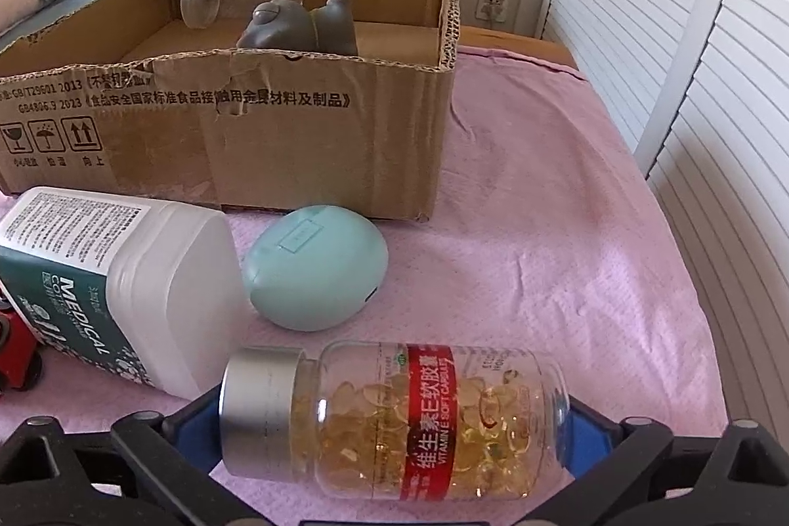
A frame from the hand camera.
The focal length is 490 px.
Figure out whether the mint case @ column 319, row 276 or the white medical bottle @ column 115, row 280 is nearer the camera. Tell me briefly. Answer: The white medical bottle is closer to the camera.
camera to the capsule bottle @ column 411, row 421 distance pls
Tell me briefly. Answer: The capsule bottle @ column 411, row 421 sits about 102 mm away.
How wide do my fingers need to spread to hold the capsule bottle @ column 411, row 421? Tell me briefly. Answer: Maybe 37 mm.
